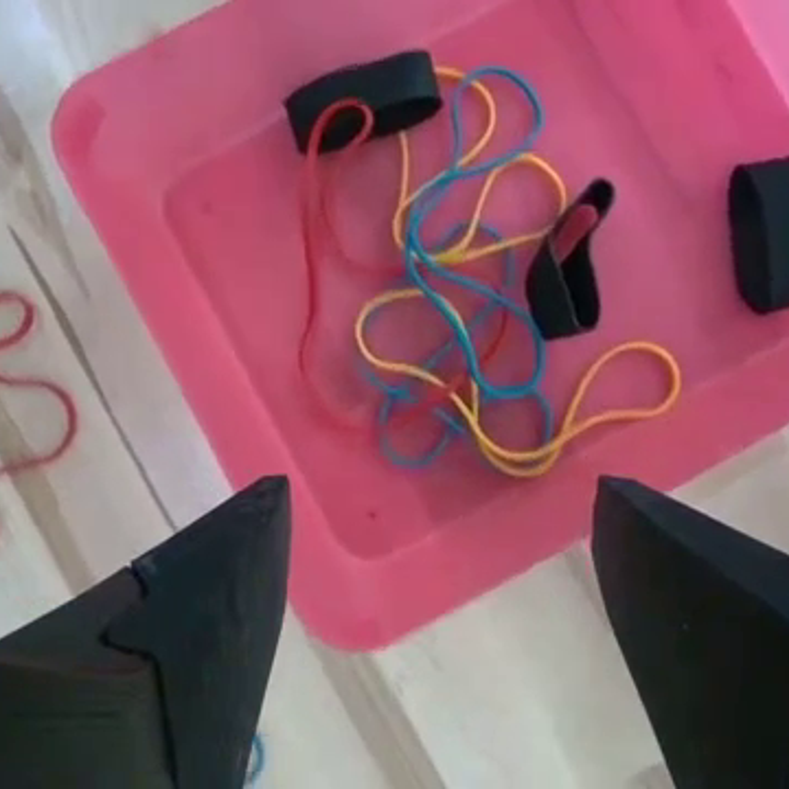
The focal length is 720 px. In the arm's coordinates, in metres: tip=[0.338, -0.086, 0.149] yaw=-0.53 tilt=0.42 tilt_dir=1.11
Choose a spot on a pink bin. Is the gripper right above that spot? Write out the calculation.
Pink bin: pixel (691, 86)
Going straight down, the gripper lands at: (431, 469)
Offset right in the picture ≈ 0.101 m
Offset up in the picture ≈ 0.150 m
Picture right, in the arm's axes = (cos(yaw), sin(yaw)) = (cos(-0.53), sin(-0.53)) = (0.863, -0.506)
Picture up, in the arm's axes = (-sin(yaw), cos(yaw)) = (0.506, 0.863)
Move = offset right × picture right + offset up × picture up = 0.101 × (0.863, -0.506) + 0.150 × (0.506, 0.863) = (0.163, 0.078) m
Goal = tip + move = (0.338, -0.086) + (0.163, 0.078) = (0.501, -0.008) m
Length of the move = √(0.163² + 0.078²) = 0.181 m
Lined up (within 0.02 m)? 0.181 ≥ 0.02, so no
